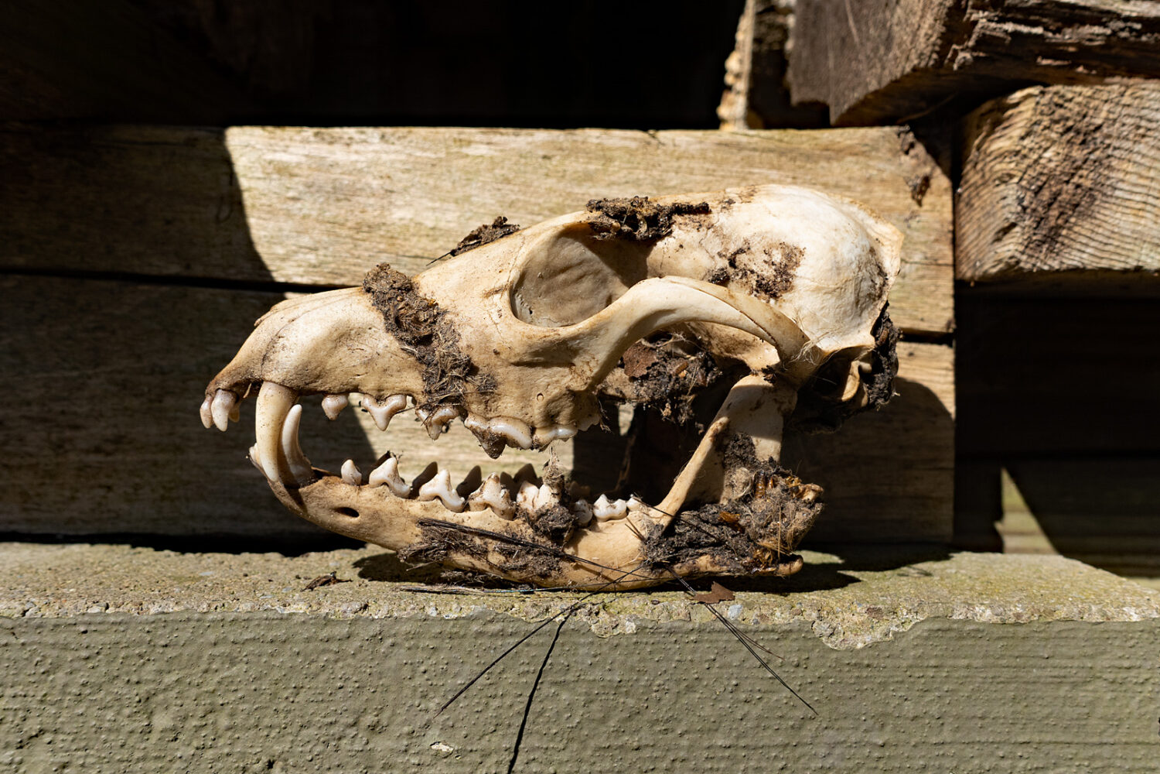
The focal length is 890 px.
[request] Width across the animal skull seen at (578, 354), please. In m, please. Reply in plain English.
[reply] 0.078m or so.
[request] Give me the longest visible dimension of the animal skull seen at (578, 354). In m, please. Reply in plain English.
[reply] That's around 0.144m.
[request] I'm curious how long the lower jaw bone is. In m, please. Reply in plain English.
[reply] 0.111m end to end.
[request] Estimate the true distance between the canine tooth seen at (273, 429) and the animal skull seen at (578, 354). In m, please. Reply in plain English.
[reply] Just about 0.062m.
